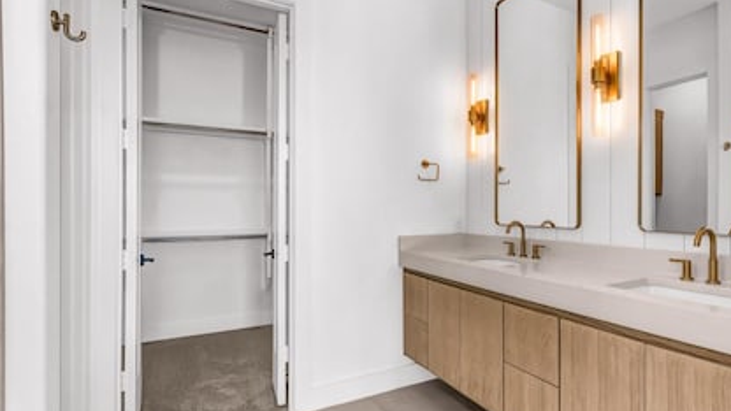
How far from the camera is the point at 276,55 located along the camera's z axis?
9.40ft

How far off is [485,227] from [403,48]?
131cm

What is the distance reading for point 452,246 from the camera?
2857 millimetres

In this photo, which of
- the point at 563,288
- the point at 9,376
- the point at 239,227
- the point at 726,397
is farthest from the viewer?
the point at 239,227

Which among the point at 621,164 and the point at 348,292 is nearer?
the point at 621,164

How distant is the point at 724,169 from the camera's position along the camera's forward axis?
4.80ft

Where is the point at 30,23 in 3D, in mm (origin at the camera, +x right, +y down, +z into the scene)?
(-844, -465, 1193)

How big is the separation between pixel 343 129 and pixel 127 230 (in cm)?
124

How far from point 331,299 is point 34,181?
1.61 m

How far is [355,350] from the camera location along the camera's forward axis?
258 cm

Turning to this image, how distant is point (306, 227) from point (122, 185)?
35.6 inches

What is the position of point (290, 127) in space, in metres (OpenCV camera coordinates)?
(-0.40, -0.44, 2.45)

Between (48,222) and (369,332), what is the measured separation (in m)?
1.78

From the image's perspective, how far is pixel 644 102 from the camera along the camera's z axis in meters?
1.73

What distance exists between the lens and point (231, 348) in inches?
142

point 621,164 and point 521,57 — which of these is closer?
point 621,164

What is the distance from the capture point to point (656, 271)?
1.63 m

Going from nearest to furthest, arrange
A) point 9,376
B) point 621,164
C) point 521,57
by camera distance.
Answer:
point 9,376 → point 621,164 → point 521,57

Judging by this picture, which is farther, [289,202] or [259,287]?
[259,287]

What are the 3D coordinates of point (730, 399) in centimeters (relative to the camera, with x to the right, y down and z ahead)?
(94, 50, 95)

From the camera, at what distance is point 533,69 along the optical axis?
2.34 metres

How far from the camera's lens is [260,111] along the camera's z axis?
4209 mm

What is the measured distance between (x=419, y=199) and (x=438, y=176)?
0.22 m
